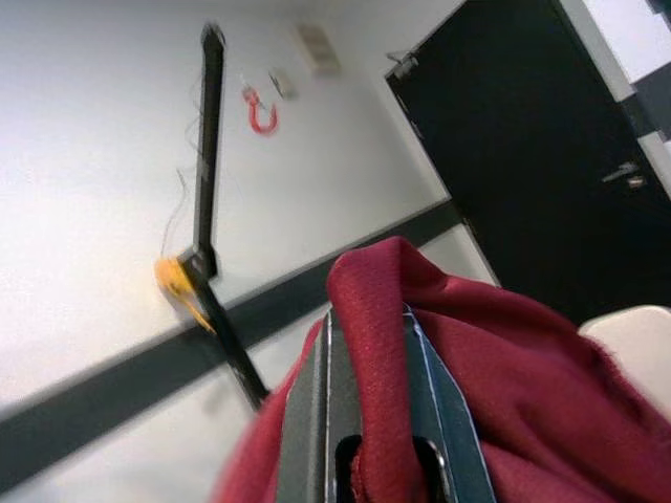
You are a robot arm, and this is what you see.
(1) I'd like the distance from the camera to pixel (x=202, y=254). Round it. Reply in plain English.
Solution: About 111 centimetres.
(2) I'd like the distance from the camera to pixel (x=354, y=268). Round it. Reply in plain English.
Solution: About 9 centimetres.
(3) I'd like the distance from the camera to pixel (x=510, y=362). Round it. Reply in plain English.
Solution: About 10 centimetres.
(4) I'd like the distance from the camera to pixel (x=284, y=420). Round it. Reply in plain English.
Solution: About 7 centimetres.
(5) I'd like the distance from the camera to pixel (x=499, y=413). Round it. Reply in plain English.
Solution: About 9 centimetres.
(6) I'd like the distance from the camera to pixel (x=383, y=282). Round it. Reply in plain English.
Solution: About 8 centimetres.
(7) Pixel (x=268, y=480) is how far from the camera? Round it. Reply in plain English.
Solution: Its depth is about 9 centimetres.
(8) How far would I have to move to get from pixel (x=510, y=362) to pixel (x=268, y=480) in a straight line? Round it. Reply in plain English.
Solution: About 6 centimetres.
